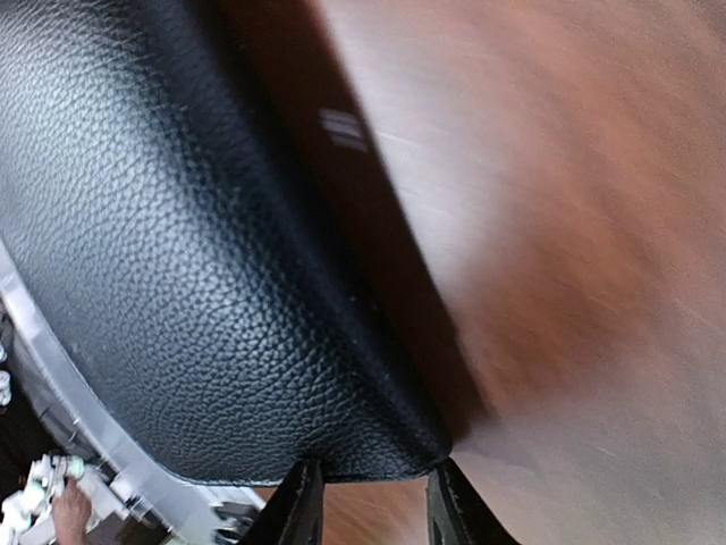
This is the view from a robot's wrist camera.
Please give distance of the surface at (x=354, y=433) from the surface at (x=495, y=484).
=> 0.052m.
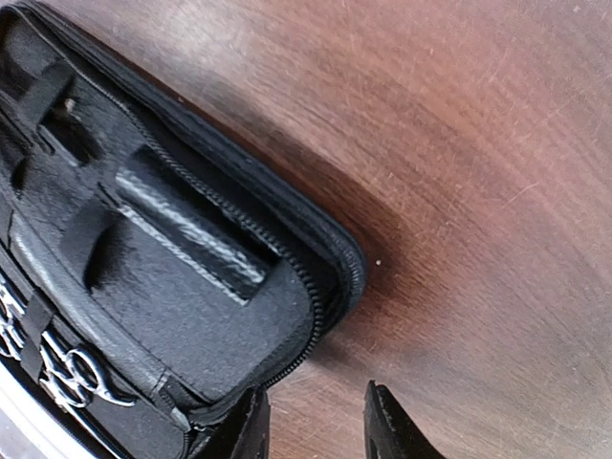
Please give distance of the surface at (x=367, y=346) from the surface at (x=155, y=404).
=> 0.102m.
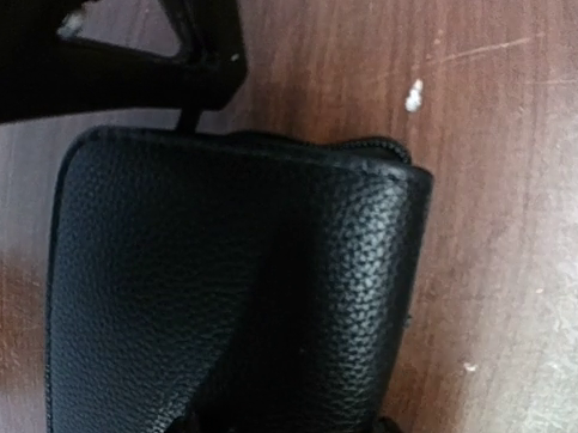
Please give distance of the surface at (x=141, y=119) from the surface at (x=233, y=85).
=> 0.050m.
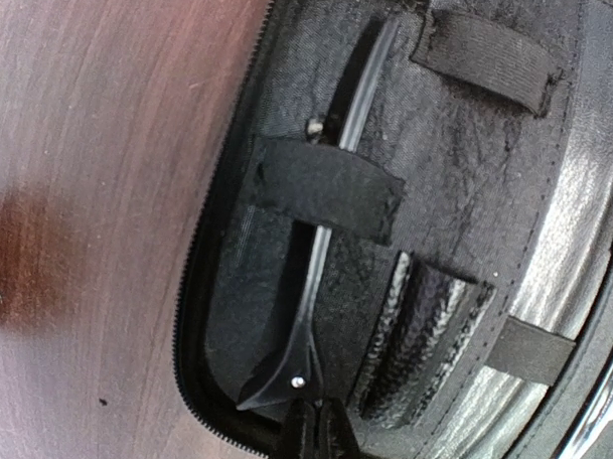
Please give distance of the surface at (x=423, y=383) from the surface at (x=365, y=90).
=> 0.086m.
